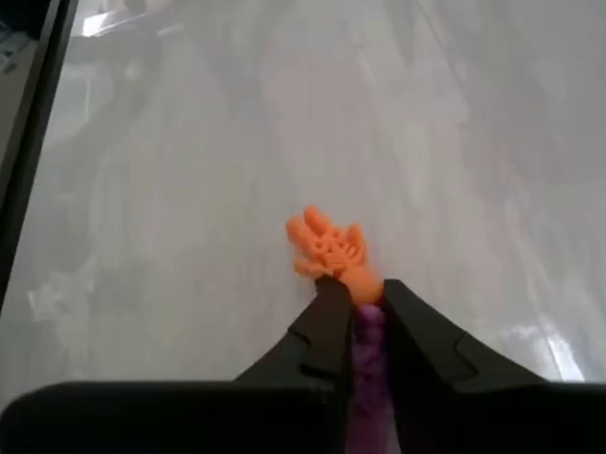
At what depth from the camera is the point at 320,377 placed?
2.32 inches

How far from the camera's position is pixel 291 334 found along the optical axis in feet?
0.24

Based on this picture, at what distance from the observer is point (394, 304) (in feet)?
0.29

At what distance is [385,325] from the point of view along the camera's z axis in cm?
9.2

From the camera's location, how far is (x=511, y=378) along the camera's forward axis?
0.06 meters

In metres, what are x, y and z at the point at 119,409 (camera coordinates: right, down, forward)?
(-0.016, 0.015, 0.035)

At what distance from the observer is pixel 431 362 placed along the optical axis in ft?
0.21

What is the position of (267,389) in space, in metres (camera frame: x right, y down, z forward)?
(-0.003, 0.014, 0.035)

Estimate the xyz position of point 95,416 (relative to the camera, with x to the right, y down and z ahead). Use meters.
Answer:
(-0.018, 0.016, 0.036)

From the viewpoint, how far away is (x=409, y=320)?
0.08 metres

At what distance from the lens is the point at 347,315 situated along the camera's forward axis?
3.24 inches

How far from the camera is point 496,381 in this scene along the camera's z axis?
0.183ft
